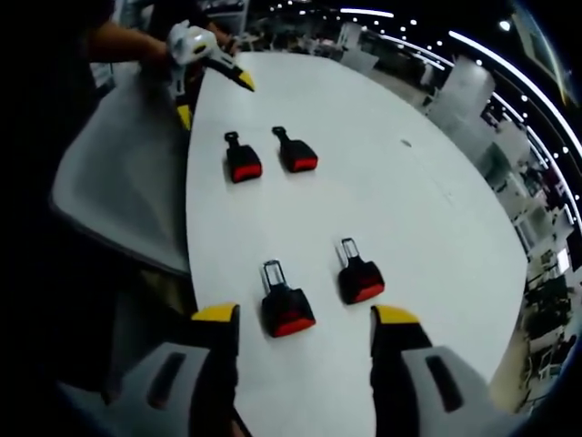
Query: How far off is the point at [340, 301] from whoever took this picture?
Result: Looks like 220 mm.
Query: The point at [414, 189] is how far from the point at [329, 267]?
Result: Somewhere around 291 mm.
Query: The point at [172, 241] — depth?
Result: 211 mm.
